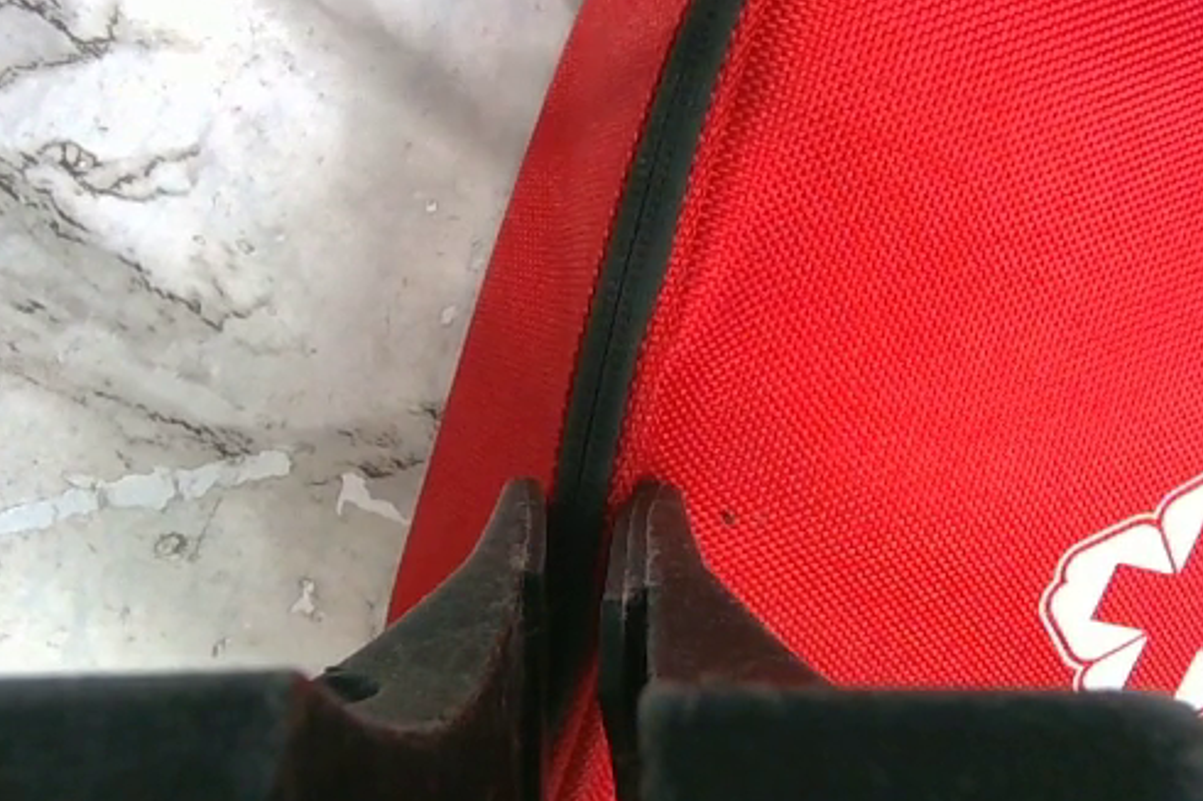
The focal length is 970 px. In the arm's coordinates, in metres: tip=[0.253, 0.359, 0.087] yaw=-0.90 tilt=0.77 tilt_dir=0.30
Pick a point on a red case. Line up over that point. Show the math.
Red case: pixel (961, 224)
Where the gripper would land: (490, 406)
Error right in the picture ≈ 0.059 m
Error up in the picture ≈ 0.042 m
Picture right, in the arm's axes = (cos(yaw), sin(yaw)) = (cos(-0.90), sin(-0.90)) = (0.622, -0.783)
Picture up, in the arm's axes = (-sin(yaw), cos(yaw)) = (0.783, 0.622)
Move = error right · picture right + error up · picture up = 0.059 · (0.622, -0.783) + 0.042 · (0.783, 0.622) = (0.070, -0.020) m
Target = tip + move = (0.253, 0.359) + (0.070, -0.020) = (0.323, 0.339) m
Length of the move = √(0.070² + (-0.020)²) = 0.073 m
Lined up before moving (within 0.02 m)? 0.073 ≥ 0.02, so no
